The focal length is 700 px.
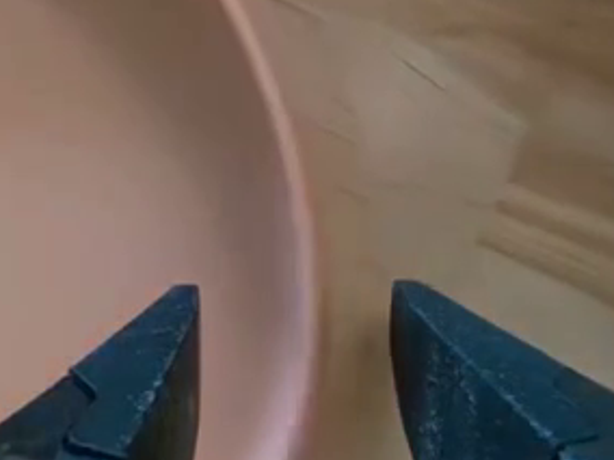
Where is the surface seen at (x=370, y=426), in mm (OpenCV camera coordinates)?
(11, 35, 131)

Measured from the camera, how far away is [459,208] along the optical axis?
0.122m

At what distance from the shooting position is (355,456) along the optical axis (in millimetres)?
132

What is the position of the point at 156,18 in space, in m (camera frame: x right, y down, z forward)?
(-0.029, -0.040, 0.129)

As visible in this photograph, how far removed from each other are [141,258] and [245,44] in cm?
4.7

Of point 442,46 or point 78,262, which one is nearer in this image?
point 442,46

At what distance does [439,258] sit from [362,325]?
0.018m

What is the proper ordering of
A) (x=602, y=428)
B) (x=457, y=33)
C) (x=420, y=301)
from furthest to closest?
1. (x=457, y=33)
2. (x=420, y=301)
3. (x=602, y=428)

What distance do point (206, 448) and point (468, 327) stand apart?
70 mm

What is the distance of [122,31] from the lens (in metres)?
0.132

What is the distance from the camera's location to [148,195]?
0.446 ft

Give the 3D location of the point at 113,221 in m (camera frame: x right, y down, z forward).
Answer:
(-0.039, -0.002, 0.139)

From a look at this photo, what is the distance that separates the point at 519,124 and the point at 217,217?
0.056 metres

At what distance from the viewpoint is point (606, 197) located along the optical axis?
0.117m

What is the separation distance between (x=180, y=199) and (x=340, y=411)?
50mm

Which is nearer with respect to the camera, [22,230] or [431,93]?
[431,93]

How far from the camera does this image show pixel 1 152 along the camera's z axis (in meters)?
0.143

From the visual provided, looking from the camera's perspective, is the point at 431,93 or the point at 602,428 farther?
the point at 431,93

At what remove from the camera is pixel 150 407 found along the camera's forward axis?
66 millimetres

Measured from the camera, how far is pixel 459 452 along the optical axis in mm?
83

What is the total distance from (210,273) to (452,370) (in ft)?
0.206

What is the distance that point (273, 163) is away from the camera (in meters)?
0.126

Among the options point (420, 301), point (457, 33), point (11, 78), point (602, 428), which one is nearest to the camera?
point (602, 428)
